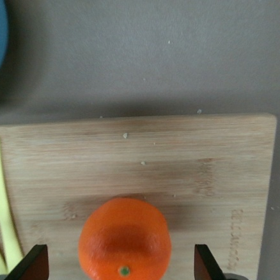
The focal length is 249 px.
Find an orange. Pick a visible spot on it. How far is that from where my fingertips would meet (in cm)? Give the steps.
Where the fingertips would meet: at (121, 250), depth ~ 16.4 cm
Orange: at (124, 245), depth ~ 17.1 cm
Ahead = object depth - fingertip depth = 17.1 - 16.4 = 0.7 cm
Right of the fingertips ~ 0.1 cm
Down from the fingertips ~ 0.0 cm
Straight-line distance = sqrt(ahead**2 + right**2 + down**2) = sqrt(0.7**2 + 0.1**2 + 0.0**2) = 0.7 cm
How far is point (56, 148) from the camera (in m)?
0.206
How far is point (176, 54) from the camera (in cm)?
19.4
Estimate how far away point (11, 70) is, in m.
0.198
